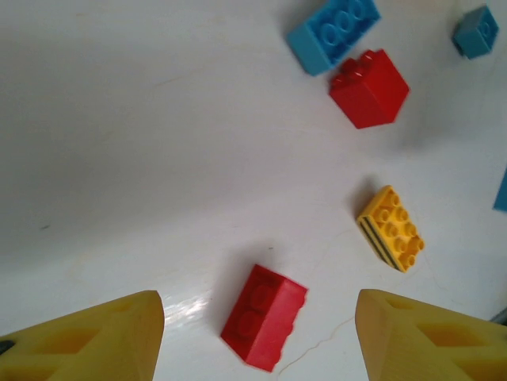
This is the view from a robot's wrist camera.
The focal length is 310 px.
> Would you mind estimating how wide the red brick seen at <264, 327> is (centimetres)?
3.6
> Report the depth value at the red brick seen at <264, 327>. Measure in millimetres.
160
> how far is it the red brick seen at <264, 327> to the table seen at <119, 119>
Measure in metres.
0.128
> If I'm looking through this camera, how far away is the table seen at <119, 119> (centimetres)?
15.2
